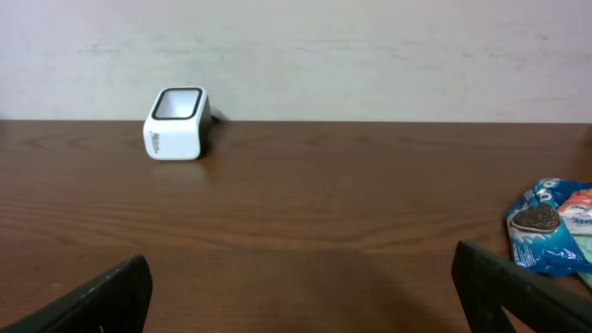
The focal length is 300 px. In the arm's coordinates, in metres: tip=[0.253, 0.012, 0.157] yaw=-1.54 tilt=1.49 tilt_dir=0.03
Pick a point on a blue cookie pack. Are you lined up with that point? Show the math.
Blue cookie pack: at (536, 222)
Spot straight below the gripper: below the picture
Error right in the picture: about 0.245 m
Error up in the picture: about 0.170 m
Picture right, in the arm's axes = (cos(yaw), sin(yaw)) = (cos(-1.54), sin(-1.54)) = (0.031, -1.000)
Picture up, in the arm's axes = (-sin(yaw), cos(yaw)) = (1.000, 0.031)
Move = error right * picture right + error up * picture up = 0.245 * (0.031, -1.000) + 0.170 * (1.000, 0.031) = (0.178, -0.240) m
Target = tip + move = (0.253, 0.012) + (0.178, -0.240) = (0.431, -0.228) m
Length of the move = sqrt(0.178^2 + (-0.240)^2) = 0.299 m
Lined up (within 0.02 m)? 0.299 >= 0.02, so no
